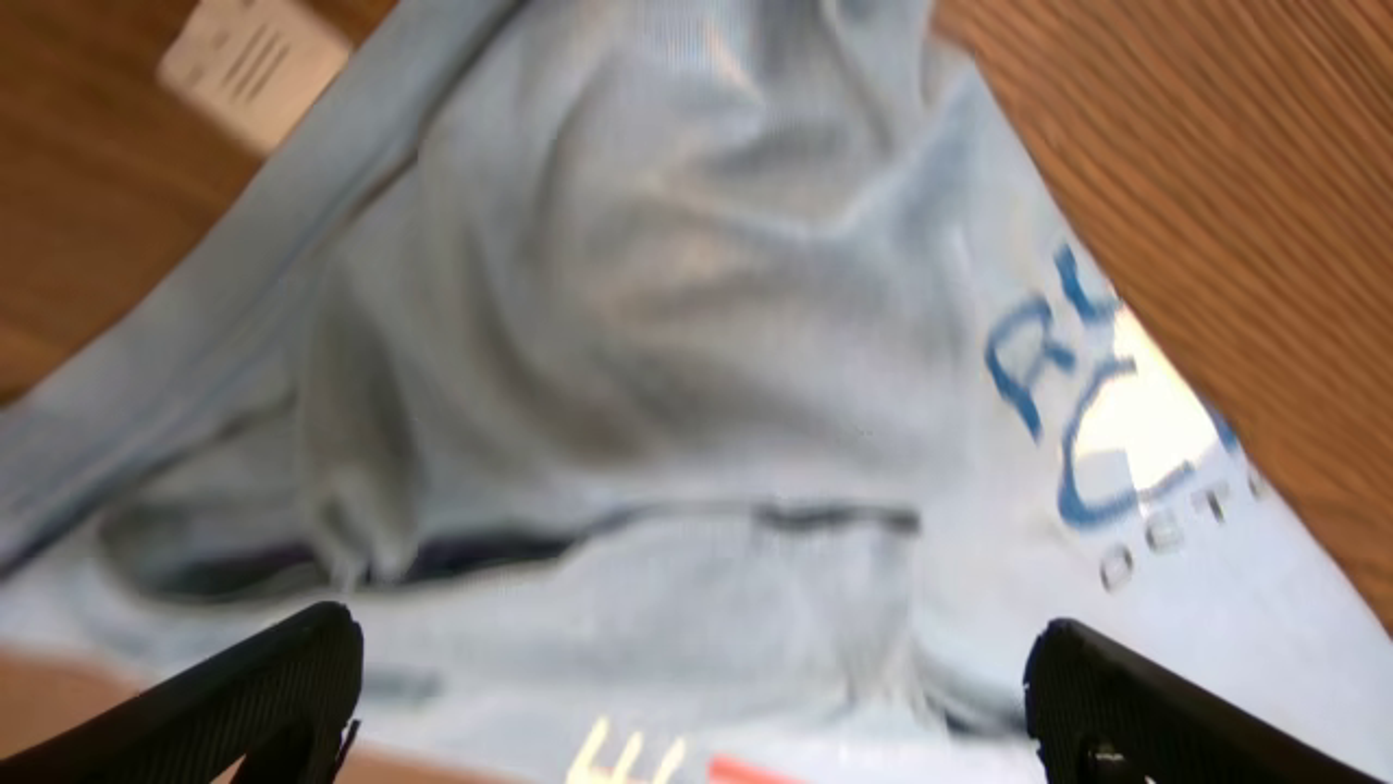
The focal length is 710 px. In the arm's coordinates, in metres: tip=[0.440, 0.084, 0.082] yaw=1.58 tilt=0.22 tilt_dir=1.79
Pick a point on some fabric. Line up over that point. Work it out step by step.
Fabric: at (640, 371)
Spot straight below the gripper: (619, 387)
Error right in the image ≈ 0.006 m
Error up in the image ≈ 0.004 m
Image right, in the arm's axes = (cos(yaw), sin(yaw)) = (cos(1.58), sin(1.58)) = (-0.009, 1.000)
Image up, in the arm's axes = (-sin(yaw), cos(yaw)) = (-1.000, -0.009)
Move = error right × image right + error up × image up = 0.006 × (-0.009, 1.000) + 0.004 × (-1.000, -0.009) = (-0.004, 0.006) m
Goal = tip + move = (0.440, 0.084) + (-0.004, 0.006) = (0.436, 0.090) m
Length of the move = √((-0.004)² + 0.006²) = 0.007 m
Lined up before the move (within 0.02 m)? 0.007 < 0.02, so yes
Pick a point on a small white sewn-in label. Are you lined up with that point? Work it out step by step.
Small white sewn-in label: at (253, 62)
Spot straight below the gripper: (619, 387)
Error right in the image ≈ -0.067 m
Error up in the image ≈ 0.074 m
Image right, in the arm's axes = (cos(yaw), sin(yaw)) = (cos(1.58), sin(1.58)) = (-0.009, 1.000)
Image up, in the arm's axes = (-sin(yaw), cos(yaw)) = (-1.000, -0.009)
Move = error right × image right + error up × image up = -0.067 × (-0.009, 1.000) + 0.074 × (-1.000, -0.009) = (-0.073, -0.068) m
Goal = tip + move = (0.440, 0.084) + (-0.073, -0.068) = (0.367, 0.016) m
Length of the move = √((-0.073)² + (-0.068)²) = 0.100 m
Lined up (within 0.02 m)? 0.100 ≥ 0.02, so no
